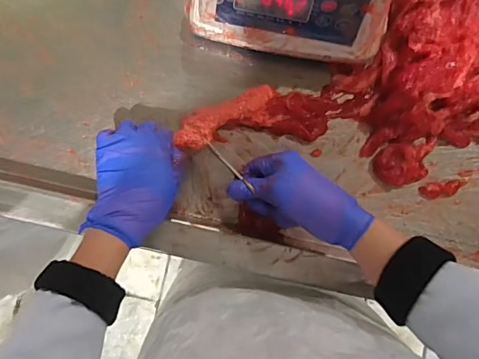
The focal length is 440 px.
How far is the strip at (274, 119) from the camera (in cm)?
54.1
